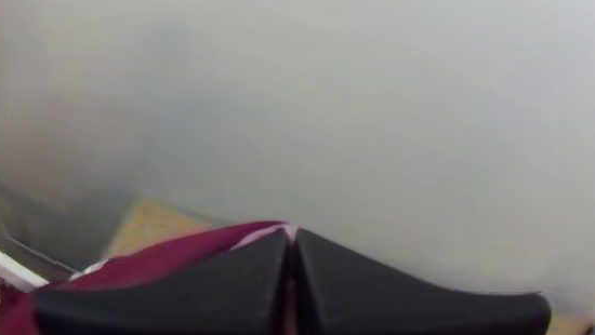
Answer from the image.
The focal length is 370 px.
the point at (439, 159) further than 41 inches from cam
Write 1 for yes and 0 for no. 0
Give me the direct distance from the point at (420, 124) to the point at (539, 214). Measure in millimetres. 330
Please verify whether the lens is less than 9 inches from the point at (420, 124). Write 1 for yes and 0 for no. 0
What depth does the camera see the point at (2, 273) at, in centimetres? 41.1
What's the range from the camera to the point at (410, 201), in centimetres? 57.5
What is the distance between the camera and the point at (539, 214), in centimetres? 58.3
